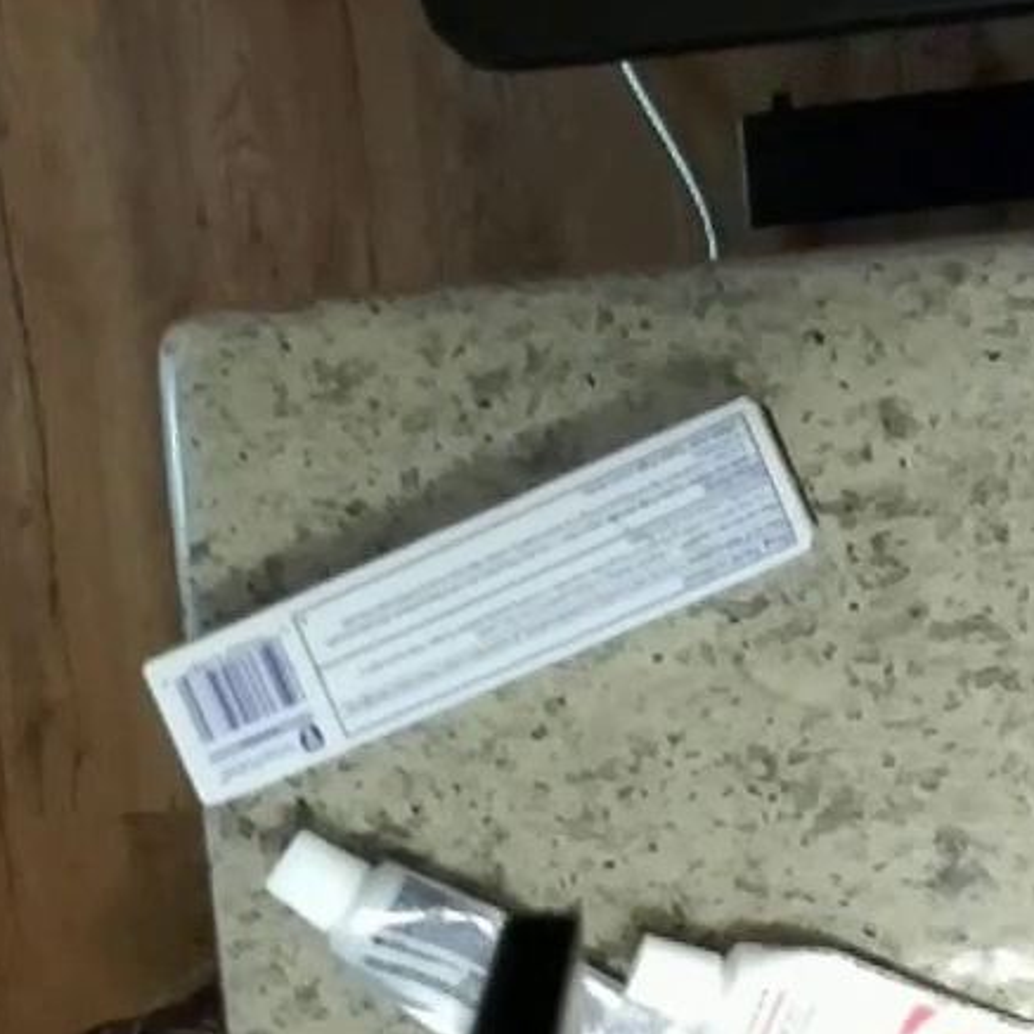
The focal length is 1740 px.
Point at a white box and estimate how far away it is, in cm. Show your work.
Position in the image: (668, 521)
Edge pixels: (172, 741), (787, 469)
Size in the image = √((787 − 172)² + (741 − 469)²) = 672 px
Actual size ≈ 14.4 cm
Depth = focal length × actual size ÷ size in the image = 1740 × 14.4 ÷ 672 = 37.3 cm
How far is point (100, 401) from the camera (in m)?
1.263
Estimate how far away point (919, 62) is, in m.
1.144
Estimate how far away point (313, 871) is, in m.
0.387
